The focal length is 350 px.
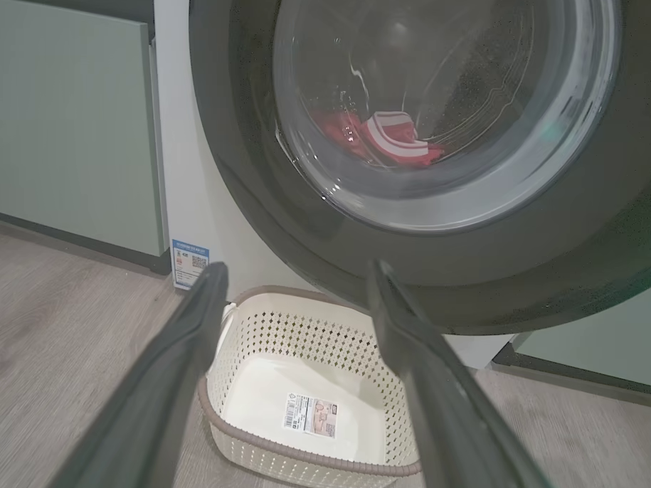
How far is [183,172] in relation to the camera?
52.9 cm

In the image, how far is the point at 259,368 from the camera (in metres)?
0.614

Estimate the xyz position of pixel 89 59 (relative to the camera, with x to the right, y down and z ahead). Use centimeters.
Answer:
(-32.7, -25.7, 46.3)

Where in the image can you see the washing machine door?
[635, 196]

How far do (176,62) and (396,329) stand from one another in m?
0.481

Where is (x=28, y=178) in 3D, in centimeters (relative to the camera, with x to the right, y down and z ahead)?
(-54.1, -12.0, 59.8)

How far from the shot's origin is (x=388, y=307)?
0.087m

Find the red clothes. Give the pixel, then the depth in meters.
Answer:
[383,136], 0.538 meters

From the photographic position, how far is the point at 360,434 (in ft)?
1.836

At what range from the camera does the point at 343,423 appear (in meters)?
0.566

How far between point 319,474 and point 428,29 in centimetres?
55.9

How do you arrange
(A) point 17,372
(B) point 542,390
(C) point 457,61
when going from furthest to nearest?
(B) point 542,390
(A) point 17,372
(C) point 457,61

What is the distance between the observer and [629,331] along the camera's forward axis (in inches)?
23.33

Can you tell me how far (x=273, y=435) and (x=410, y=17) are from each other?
607 mm

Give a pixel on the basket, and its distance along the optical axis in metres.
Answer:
[309,462], 0.376 metres

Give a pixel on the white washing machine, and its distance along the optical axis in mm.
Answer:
(188,160), 515 mm

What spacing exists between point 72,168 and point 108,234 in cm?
13.6

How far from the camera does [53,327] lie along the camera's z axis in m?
0.597

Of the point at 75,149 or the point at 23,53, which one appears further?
the point at 75,149

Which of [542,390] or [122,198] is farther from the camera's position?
[542,390]

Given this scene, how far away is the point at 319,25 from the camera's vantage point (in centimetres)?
42.7
